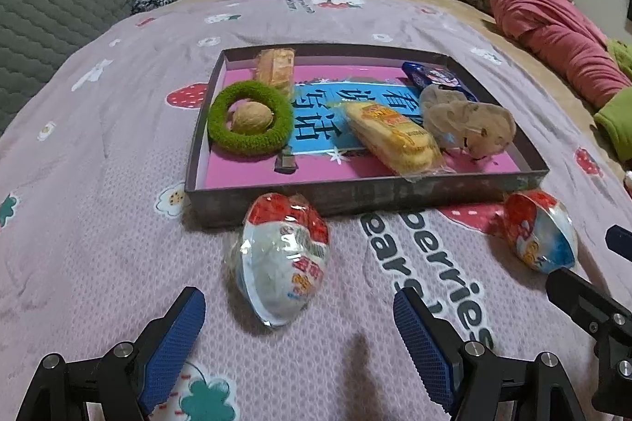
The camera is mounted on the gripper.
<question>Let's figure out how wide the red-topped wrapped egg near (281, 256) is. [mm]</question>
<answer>45 millimetres</answer>
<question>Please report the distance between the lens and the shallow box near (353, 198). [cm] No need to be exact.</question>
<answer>18 centimetres</answer>
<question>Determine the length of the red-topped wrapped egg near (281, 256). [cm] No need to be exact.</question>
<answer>6 centimetres</answer>
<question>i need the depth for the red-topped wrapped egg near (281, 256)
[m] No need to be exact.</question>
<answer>0.13 metres</answer>
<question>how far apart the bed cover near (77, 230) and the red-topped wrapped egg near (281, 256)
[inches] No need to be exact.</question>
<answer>7 inches</answer>
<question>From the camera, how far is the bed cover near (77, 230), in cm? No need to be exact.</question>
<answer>17 centimetres</answer>
